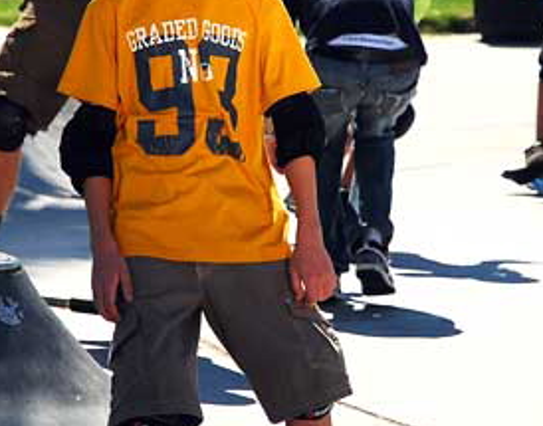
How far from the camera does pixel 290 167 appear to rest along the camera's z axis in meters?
4.67

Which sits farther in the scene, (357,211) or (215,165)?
(357,211)

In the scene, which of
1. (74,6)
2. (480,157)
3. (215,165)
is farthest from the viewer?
(480,157)

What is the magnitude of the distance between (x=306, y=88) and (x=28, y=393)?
1.60 m

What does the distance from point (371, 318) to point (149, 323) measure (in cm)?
379

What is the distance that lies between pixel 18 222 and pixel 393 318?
2.68m

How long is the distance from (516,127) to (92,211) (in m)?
9.44

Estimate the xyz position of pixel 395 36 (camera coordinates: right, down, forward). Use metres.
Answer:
(0.45, -0.64, 8.10)

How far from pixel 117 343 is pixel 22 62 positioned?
3.45 meters

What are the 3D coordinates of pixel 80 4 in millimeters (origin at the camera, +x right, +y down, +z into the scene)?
(-675, -735, 7899)

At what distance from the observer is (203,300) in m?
4.57

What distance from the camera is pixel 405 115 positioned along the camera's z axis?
901 centimetres

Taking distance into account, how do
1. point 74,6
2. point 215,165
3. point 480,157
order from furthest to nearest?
point 480,157 → point 74,6 → point 215,165

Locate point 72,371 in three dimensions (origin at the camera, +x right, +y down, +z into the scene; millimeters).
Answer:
(-542, 431, 6088)

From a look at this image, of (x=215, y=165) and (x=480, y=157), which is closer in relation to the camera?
(x=215, y=165)

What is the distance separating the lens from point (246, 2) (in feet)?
15.0

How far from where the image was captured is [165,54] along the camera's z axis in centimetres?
453

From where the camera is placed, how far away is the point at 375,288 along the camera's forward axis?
27.5ft

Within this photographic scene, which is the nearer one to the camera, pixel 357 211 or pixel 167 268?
pixel 167 268

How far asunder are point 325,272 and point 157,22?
61 centimetres

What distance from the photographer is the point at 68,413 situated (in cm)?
592

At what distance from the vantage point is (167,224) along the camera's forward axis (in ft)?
14.8

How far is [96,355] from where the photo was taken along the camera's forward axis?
7475 mm
